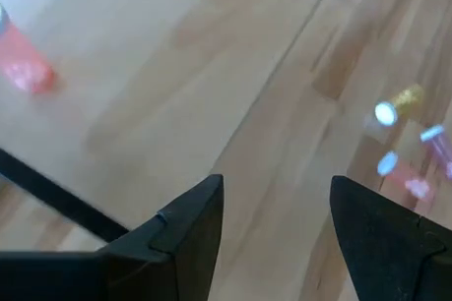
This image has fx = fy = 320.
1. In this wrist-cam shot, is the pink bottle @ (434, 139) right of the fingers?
yes
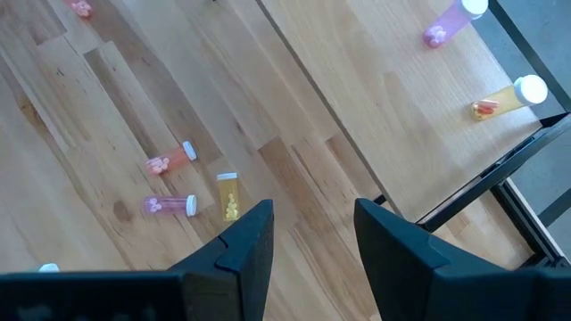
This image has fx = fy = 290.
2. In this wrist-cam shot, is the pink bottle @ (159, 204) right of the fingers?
no
